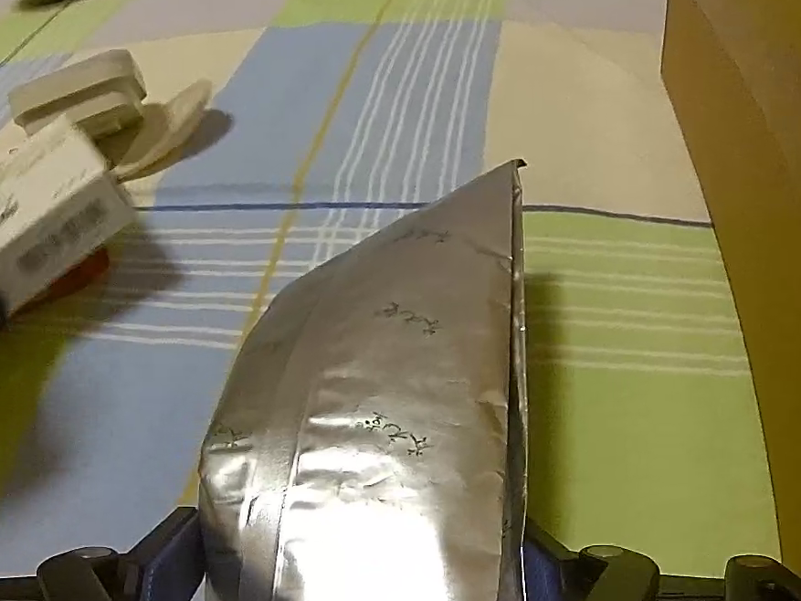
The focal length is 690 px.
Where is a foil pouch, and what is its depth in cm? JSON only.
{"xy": [366, 442], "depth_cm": 11.7}
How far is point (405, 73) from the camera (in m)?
0.333
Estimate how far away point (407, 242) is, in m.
0.152
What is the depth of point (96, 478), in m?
0.207
